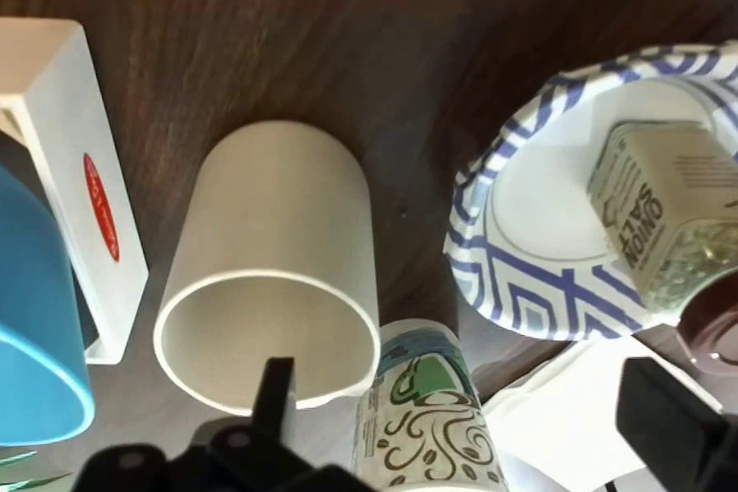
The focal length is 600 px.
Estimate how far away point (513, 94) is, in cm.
25.4
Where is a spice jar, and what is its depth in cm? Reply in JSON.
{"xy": [697, 214], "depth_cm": 21.2}
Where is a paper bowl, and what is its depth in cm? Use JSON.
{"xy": [547, 223], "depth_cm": 29.6}
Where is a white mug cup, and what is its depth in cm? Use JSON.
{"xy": [281, 209], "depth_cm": 21.2}
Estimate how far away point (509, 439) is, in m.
0.416
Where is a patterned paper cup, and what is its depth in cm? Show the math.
Location: (433, 420)
Endpoints: (353, 450), (479, 406)
Apparent size = sqrt((479 - 353)^2 + (450 - 406)^2) = 133 px
Actual size ≈ 6.7 cm
Depth = focal length * actual size / apparent size = 600 * 6.7 / 133 = 30.2 cm
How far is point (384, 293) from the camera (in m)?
0.338
